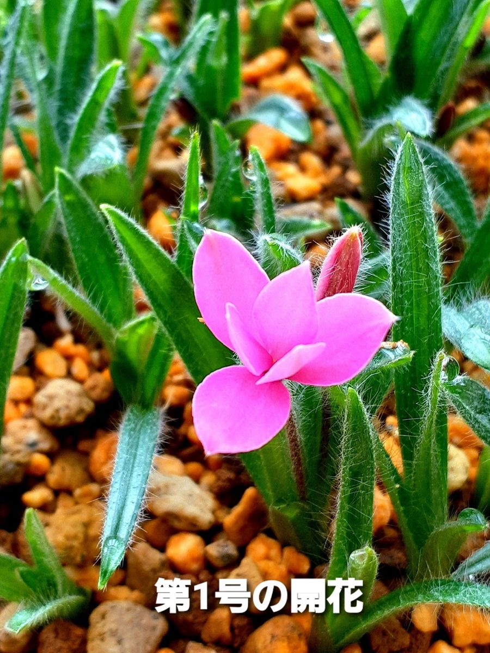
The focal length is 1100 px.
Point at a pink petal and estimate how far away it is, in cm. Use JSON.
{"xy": [225, 281], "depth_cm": 12.1}
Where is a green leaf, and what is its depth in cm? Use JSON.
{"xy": [414, 291], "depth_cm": 14.4}
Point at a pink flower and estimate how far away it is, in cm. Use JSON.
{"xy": [271, 342], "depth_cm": 12.0}
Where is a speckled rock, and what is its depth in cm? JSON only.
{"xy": [180, 502], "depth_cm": 15.8}
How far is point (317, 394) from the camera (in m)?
0.14
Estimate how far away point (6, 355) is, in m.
0.15
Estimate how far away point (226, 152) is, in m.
0.17
